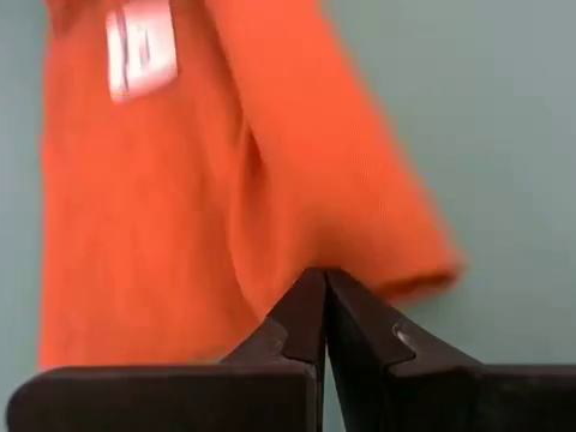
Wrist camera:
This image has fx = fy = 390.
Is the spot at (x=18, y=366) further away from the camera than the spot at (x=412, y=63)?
No
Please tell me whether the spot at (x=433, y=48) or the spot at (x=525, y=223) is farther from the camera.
spot at (x=433, y=48)
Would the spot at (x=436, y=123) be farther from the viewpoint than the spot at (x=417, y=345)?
Yes
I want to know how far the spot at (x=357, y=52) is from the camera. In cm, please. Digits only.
19
